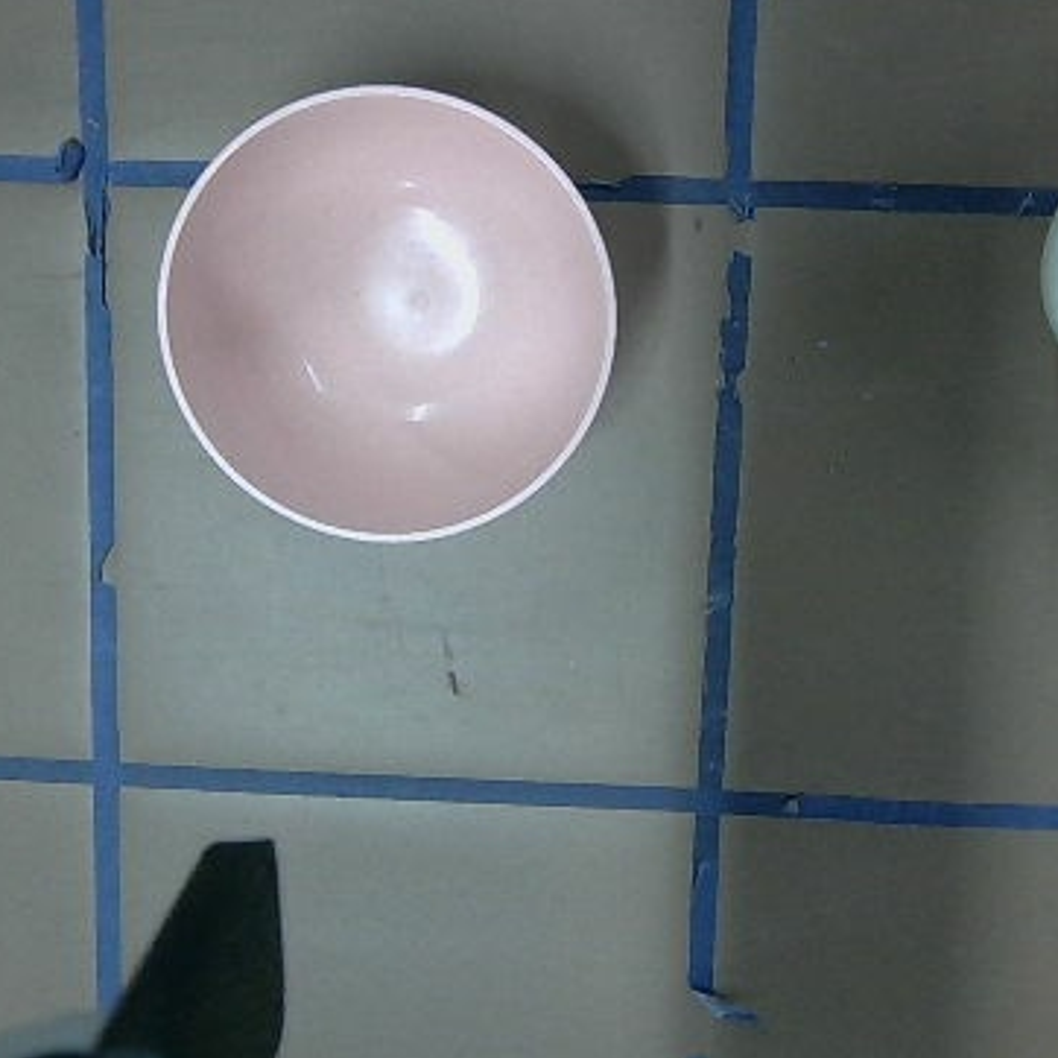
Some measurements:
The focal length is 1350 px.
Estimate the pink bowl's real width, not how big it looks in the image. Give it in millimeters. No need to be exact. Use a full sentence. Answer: The breadth of the pink bowl is about 148 mm.
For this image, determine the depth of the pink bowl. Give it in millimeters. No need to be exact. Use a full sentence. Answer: The picture puts the pink bowl at a depth of 497 mm.
